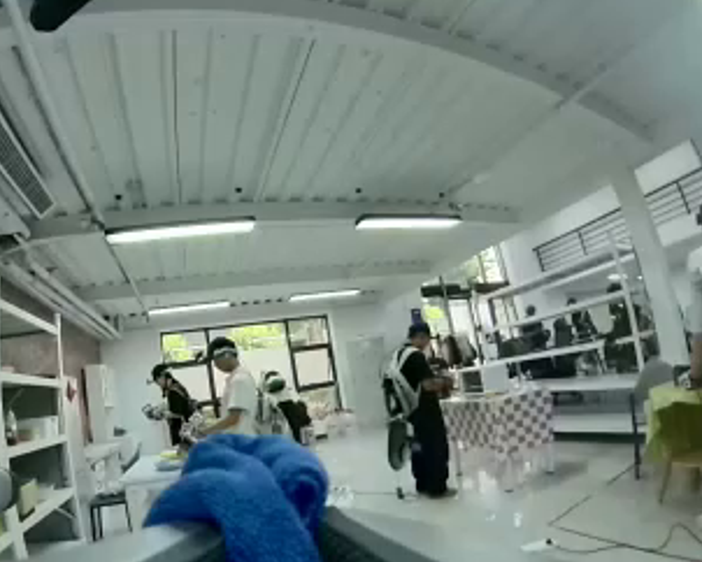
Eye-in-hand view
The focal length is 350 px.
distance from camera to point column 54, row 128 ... 149 centimeters
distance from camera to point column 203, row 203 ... 303 centimeters
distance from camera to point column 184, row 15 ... 126 centimeters
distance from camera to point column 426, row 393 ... 283 centimeters
